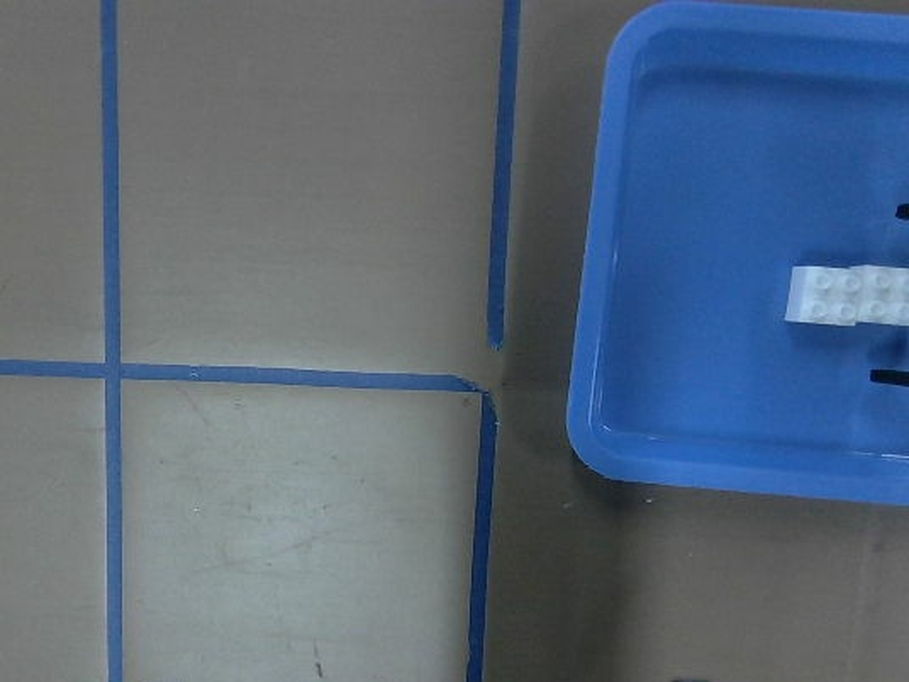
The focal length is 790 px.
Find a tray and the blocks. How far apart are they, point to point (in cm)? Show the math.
Tray: pixel (708, 255), depth ≈ 47.2 cm
Blocks: pixel (850, 296), depth ≈ 45.1 cm
Offset across the image ≈ 7.8 cm
Depth offset = 47.2 − 45.1 = 2.1 cm
Total distance = √(offset across the image² + depth offset²) = √(7.8² + 2.1²) = 8.1 cm
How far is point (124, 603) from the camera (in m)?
0.528
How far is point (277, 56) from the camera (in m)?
0.472
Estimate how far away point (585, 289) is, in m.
0.449
